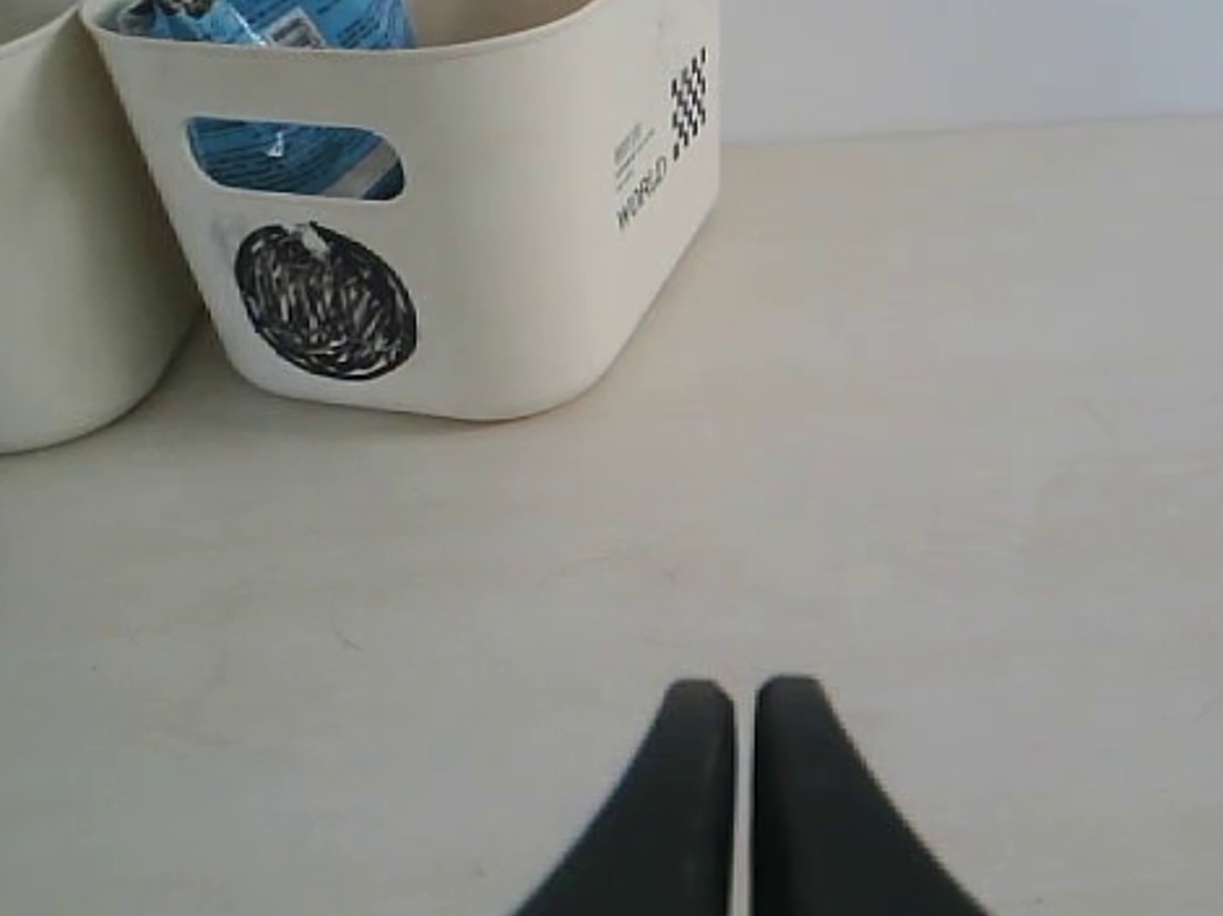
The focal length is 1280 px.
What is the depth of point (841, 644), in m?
0.37
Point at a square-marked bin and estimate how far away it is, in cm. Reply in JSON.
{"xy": [545, 121], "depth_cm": 40.7}
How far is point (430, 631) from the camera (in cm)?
38.6
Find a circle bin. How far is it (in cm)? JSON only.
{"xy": [66, 303], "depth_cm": 44.8}
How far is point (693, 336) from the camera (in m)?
0.52
